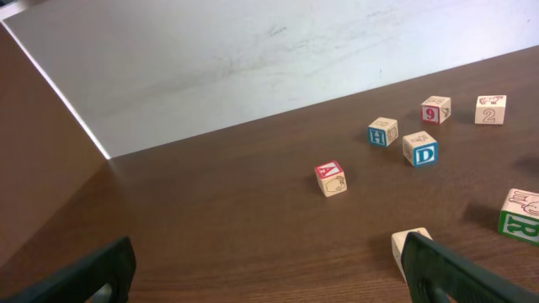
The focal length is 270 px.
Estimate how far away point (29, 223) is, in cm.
51.3
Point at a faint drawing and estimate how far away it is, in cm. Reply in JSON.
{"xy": [335, 185], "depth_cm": 34.5}
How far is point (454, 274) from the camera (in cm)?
6.9
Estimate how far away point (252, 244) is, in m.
0.325
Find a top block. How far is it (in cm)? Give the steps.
Pixel: (436, 104)
Edge pixels: (421, 109), (450, 109)
Span in the image = 450 - 421 = 29 px
Physical span ~ 4.1 cm
Depth = focal length * physical span / span in the image = 270 * 4.1 / 29 = 38.2 cm
